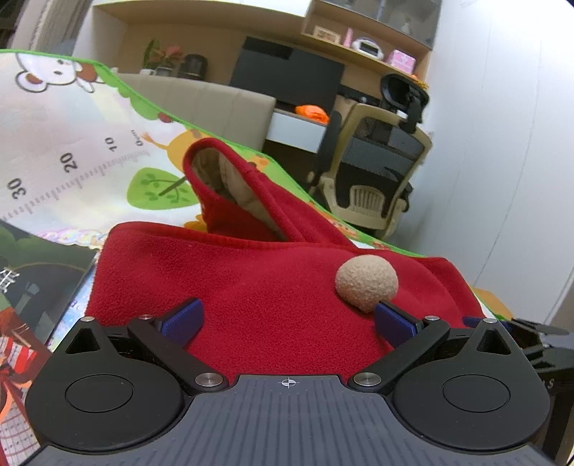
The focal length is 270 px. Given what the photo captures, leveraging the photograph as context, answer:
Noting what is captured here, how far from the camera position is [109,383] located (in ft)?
0.167

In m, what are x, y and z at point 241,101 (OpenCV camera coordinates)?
(-0.230, -0.670, 1.189)

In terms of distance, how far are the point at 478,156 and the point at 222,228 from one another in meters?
1.176

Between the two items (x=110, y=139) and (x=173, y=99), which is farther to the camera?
(x=173, y=99)

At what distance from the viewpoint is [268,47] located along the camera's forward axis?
1440 mm

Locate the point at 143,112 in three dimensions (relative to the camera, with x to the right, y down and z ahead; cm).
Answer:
(-33.8, -29.3, 51.3)

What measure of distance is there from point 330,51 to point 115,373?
6.473 ft

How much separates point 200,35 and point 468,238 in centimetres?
204.3

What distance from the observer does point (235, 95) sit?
3.860 ft

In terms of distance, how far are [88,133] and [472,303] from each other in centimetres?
59.7

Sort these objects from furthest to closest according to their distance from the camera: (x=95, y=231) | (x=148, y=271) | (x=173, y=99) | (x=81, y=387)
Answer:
(x=173, y=99) → (x=95, y=231) → (x=148, y=271) → (x=81, y=387)

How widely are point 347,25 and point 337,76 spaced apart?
472 millimetres

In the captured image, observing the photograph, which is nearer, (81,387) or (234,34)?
(81,387)

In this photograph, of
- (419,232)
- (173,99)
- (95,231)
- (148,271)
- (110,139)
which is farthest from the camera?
(419,232)

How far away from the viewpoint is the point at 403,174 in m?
1.160

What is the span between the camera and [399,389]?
55 millimetres

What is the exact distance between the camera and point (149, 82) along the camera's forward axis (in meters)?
1.106

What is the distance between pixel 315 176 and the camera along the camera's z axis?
1.030m

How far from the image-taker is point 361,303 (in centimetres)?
16.1

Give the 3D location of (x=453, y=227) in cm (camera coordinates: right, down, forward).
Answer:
(75.6, -4.6, 106.0)

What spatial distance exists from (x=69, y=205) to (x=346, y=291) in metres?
0.351

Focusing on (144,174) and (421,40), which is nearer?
(144,174)

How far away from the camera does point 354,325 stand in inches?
5.95
